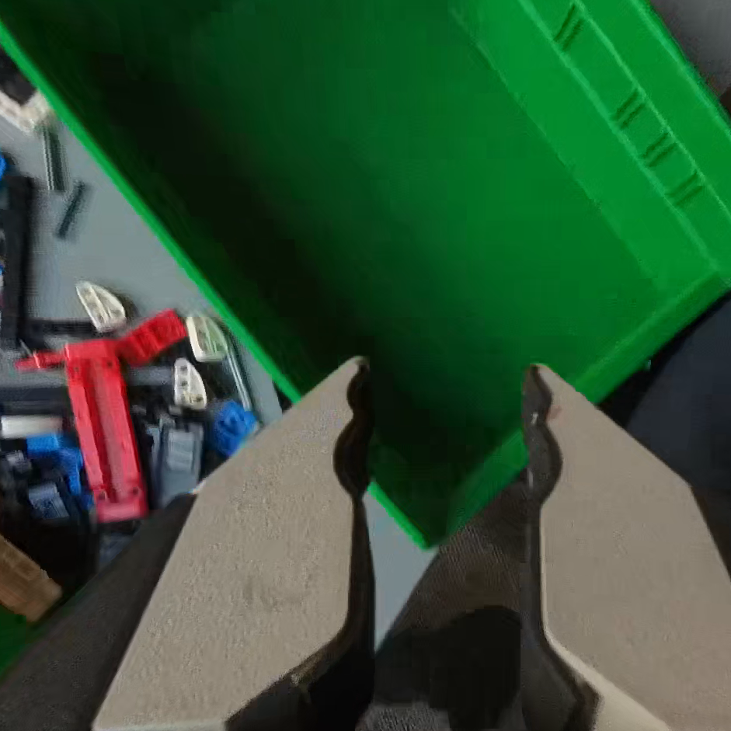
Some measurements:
Depth-wise, the spot at (x=71, y=718) or the spot at (x=220, y=98): which comes first? Answer: the spot at (x=71, y=718)
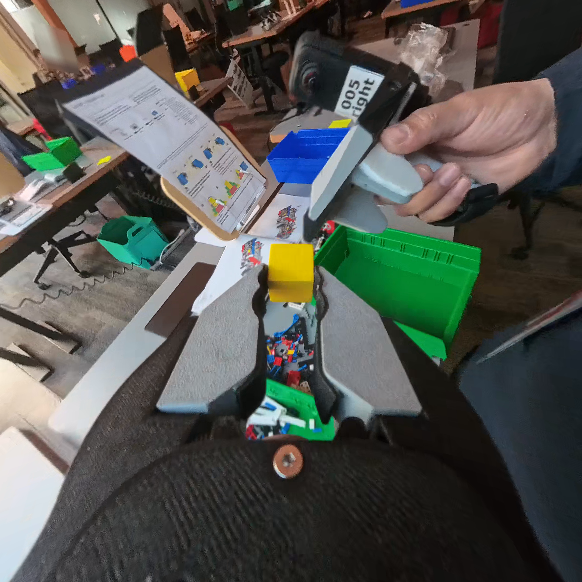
Depth-wise, the spot at (x=198, y=66) or the spot at (x=540, y=534): which comes first? Answer: the spot at (x=540, y=534)
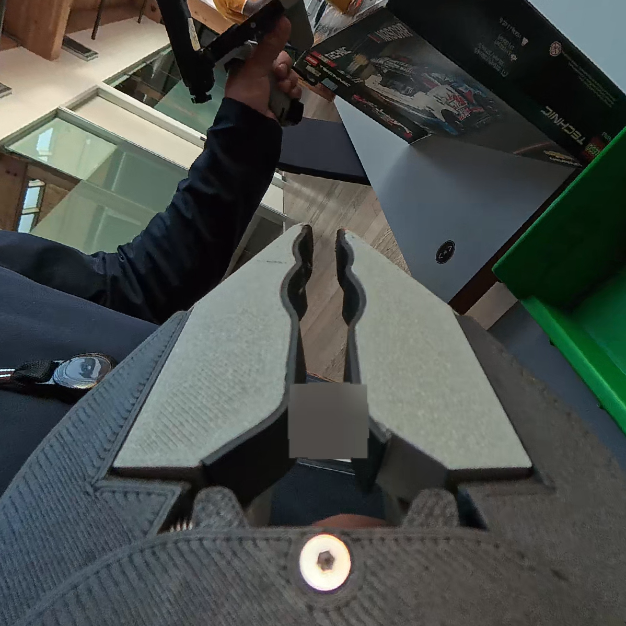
Depth-wise, the spot at (x=187, y=421) or the spot at (x=435, y=91): which comes first? Answer: the spot at (x=187, y=421)
